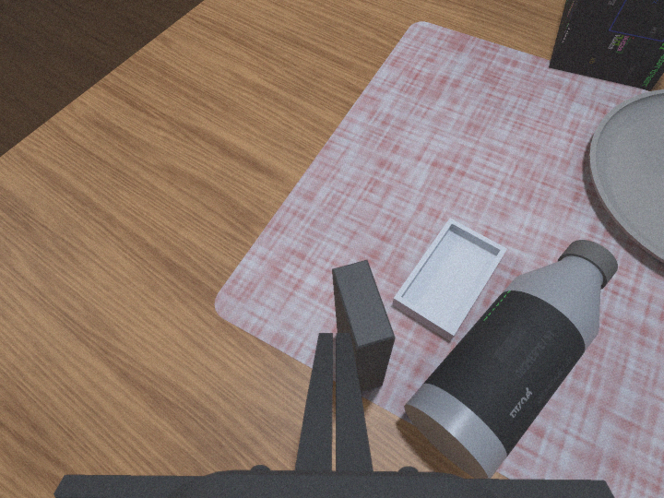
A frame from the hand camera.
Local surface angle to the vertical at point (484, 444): 62 deg
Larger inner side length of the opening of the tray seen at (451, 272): 0.07 m
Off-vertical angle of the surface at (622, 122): 64 deg
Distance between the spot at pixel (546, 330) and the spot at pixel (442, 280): 0.08 m
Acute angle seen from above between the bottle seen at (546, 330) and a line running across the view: 46 deg
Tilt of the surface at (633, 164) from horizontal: 0 deg
